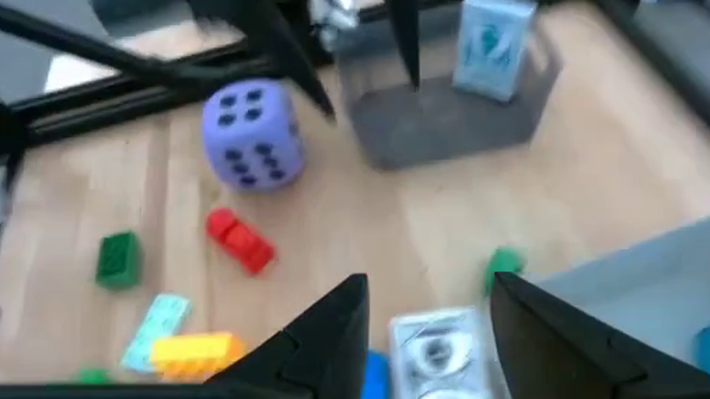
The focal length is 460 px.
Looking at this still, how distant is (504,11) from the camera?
1.376 ft

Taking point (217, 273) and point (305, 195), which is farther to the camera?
point (305, 195)

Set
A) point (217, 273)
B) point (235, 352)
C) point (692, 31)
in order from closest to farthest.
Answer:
point (235, 352) < point (217, 273) < point (692, 31)

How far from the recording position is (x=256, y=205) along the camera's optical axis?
1.513ft

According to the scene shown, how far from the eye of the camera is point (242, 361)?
6.4cm

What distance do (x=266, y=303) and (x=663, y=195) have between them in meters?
0.36

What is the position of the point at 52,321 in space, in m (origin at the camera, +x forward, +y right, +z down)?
(0.428, -0.278, 0.112)

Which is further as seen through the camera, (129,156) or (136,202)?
(129,156)

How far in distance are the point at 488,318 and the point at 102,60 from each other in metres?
0.47

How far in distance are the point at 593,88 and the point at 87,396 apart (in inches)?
20.72

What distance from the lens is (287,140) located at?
16.96 inches

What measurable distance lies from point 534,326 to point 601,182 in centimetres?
37.9

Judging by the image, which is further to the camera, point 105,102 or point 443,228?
point 105,102

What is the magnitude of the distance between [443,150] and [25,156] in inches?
19.83

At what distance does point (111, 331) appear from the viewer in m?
0.41

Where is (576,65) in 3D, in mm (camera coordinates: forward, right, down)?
(490, 246, -149)

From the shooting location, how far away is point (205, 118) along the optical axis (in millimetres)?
425

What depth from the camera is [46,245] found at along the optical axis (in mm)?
484

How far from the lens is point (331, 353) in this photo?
2.61 inches

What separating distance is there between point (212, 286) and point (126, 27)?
274 millimetres

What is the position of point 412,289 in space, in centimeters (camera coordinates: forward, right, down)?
(37.7, 4.9, 7.6)

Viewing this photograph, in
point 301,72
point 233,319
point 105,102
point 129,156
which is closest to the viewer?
point 301,72

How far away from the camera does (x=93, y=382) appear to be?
1.171 feet
